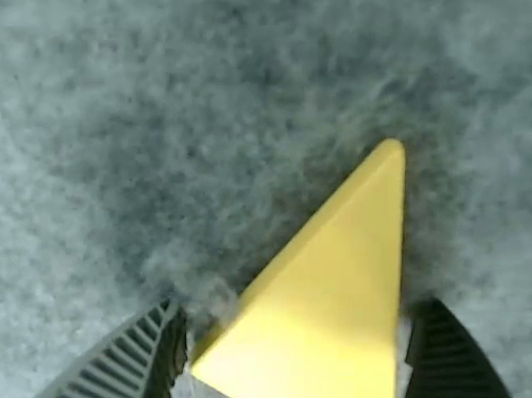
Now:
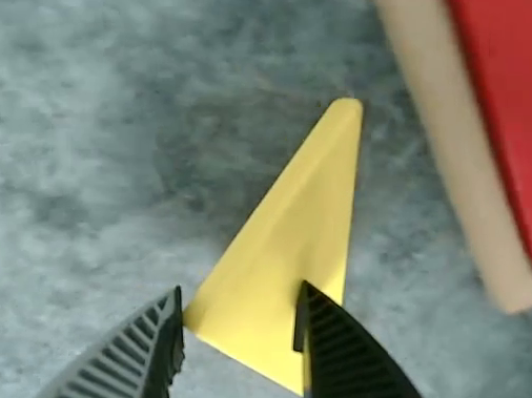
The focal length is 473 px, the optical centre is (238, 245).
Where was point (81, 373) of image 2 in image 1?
on the gripper
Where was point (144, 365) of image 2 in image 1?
on the gripper
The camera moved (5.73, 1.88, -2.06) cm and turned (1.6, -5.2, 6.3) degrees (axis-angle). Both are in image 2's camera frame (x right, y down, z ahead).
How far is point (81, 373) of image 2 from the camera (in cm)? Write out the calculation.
Match in image 1: it moves with the camera, so can't triangulate
Depth ≈ 9.6 cm
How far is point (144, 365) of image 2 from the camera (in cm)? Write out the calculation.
Match in image 1: it moves with the camera, so can't triangulate
Depth ≈ 10.0 cm
